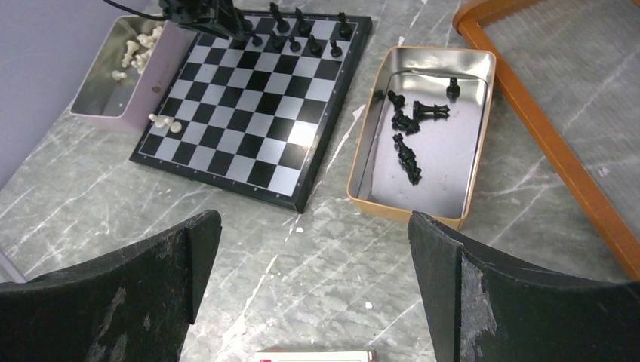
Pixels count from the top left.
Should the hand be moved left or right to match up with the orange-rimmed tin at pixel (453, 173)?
Right
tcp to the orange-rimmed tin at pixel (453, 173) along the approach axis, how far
15.1 cm
